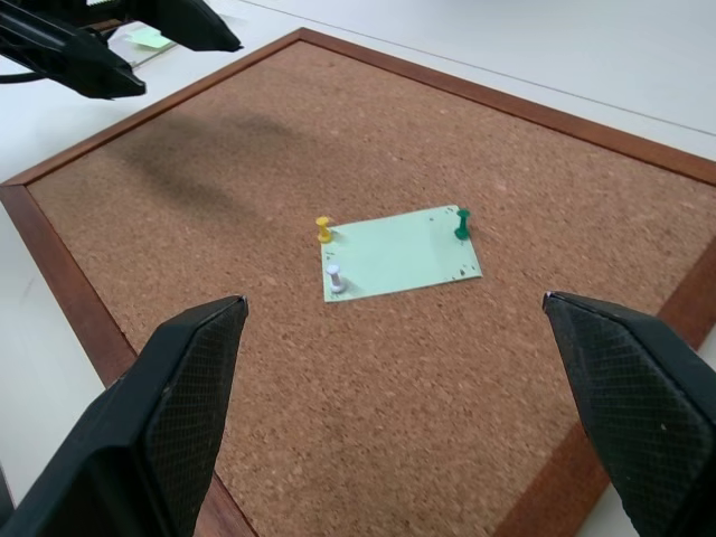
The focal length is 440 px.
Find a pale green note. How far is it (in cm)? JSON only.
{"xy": [411, 251], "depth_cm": 22.1}
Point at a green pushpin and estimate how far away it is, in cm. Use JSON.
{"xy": [463, 213], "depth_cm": 21.7}
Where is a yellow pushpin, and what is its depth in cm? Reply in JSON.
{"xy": [324, 234], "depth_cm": 23.1}
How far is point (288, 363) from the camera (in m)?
0.190
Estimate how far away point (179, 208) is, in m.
0.268
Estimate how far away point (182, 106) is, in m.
0.353
